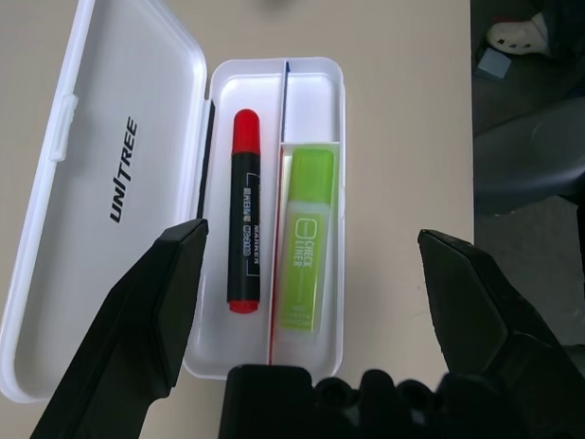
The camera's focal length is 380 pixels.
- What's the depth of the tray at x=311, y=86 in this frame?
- About 24.6 cm from the camera.
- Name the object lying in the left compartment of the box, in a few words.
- A red and black marker
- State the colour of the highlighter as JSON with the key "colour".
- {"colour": "green"}
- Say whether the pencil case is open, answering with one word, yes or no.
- Yes
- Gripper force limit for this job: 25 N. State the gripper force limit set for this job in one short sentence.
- The gripper force limit is 25 N.
